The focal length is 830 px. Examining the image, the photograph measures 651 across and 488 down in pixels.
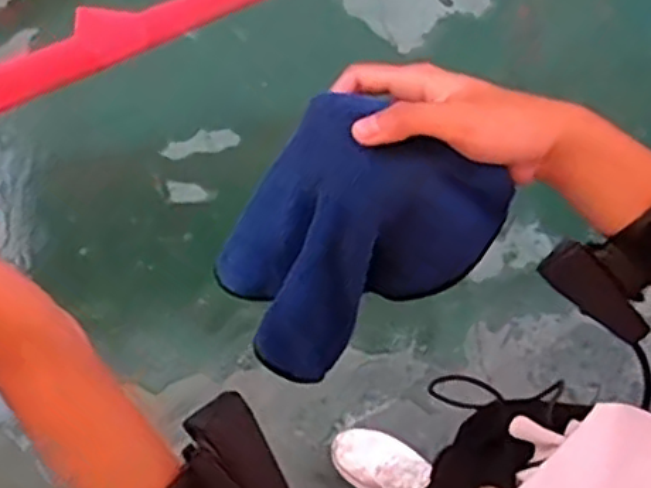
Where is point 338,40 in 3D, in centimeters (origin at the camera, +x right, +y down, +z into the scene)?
(3.0, -46.3, 187.3)

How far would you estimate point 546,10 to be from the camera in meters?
2.01

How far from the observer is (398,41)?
191.7 centimetres

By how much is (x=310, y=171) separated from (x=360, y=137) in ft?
0.17

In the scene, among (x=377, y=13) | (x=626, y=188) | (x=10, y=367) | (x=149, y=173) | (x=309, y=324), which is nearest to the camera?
(x=10, y=367)

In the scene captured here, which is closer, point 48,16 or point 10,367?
point 10,367

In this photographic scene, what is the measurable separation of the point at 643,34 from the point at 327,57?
76.4 cm

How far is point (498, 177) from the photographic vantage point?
0.49 m

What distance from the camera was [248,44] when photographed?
74.68 inches

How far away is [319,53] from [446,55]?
0.32 metres

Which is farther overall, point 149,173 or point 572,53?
point 572,53

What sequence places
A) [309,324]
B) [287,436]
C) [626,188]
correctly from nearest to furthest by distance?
[626,188] < [309,324] < [287,436]

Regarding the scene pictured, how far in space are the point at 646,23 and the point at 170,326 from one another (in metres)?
1.33

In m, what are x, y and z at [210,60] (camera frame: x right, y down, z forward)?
(-0.268, -0.428, 1.913)

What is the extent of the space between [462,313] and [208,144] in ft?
2.13

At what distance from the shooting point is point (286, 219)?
51.9 centimetres

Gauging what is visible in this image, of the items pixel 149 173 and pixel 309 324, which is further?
pixel 149 173

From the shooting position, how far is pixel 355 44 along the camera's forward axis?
188.8 cm

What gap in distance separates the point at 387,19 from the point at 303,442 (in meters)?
0.98

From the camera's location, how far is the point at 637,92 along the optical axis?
1.93m

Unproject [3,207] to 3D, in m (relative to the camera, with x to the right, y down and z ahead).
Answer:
(-0.688, -0.079, 1.760)

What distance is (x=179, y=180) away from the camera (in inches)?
68.19

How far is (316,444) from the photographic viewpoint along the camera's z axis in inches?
61.47
